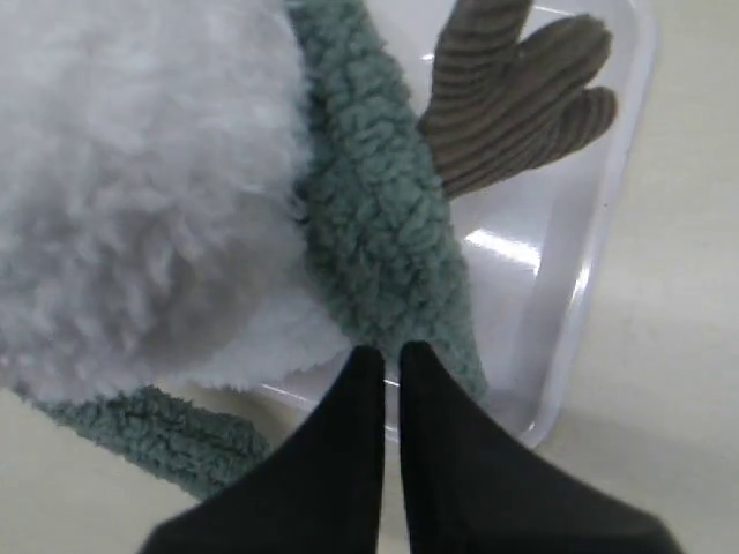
is the point at (x=491, y=45) nearer to camera compared to the point at (x=576, y=304)
Answer yes or no.
Answer: yes
dist the point at (x=487, y=282) to the point at (x=351, y=419) (centimetres)? Leave out the unit.
Answer: 14.9
the point at (x=725, y=448) further than 10 cm from cam
Answer yes or no.
Answer: yes
Identify the one closer to the camera: the point at (x=351, y=419) or the point at (x=209, y=473).
Answer: point at (x=351, y=419)
For this image, determine the depth of the point at (x=487, y=282). Use centimetres. Leave out the unit.
Answer: 22.5
For the log: distance between the point at (x=209, y=473) and the point at (x=491, y=45) (centimetres)? Leave out the unit.
Answer: 16.4
